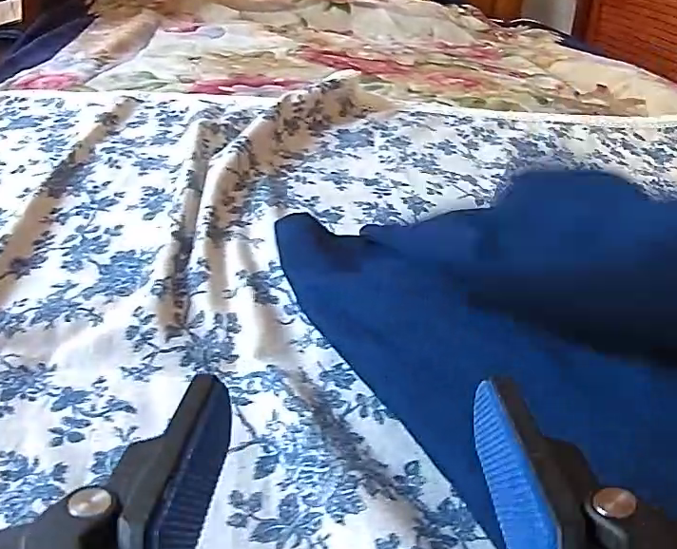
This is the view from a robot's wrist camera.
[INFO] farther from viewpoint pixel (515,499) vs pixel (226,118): pixel (226,118)
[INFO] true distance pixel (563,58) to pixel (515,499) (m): 1.38
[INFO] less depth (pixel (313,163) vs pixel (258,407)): pixel (258,407)
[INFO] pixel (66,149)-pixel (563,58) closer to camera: pixel (66,149)
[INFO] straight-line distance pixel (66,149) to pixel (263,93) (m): 0.34
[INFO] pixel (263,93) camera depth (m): 0.79
